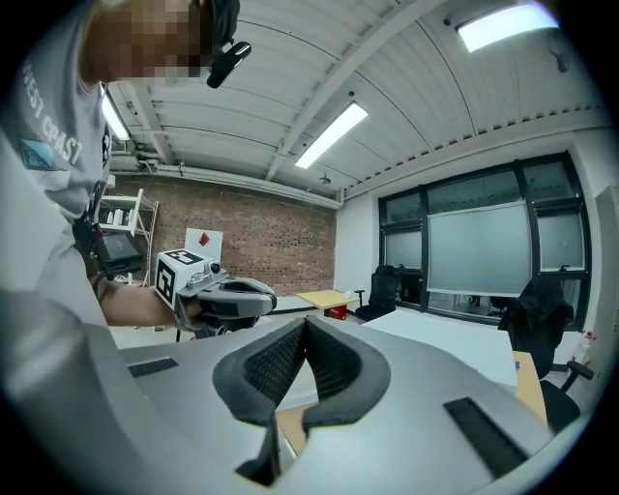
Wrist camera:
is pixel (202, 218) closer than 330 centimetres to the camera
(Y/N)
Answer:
Y
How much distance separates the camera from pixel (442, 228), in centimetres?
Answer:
189.9 centimetres
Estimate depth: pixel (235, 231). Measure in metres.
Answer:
2.665 metres
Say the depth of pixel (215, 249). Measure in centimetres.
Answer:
194.9 centimetres
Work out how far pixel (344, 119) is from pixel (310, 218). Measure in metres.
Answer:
2.406 metres
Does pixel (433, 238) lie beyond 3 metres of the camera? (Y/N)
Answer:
N
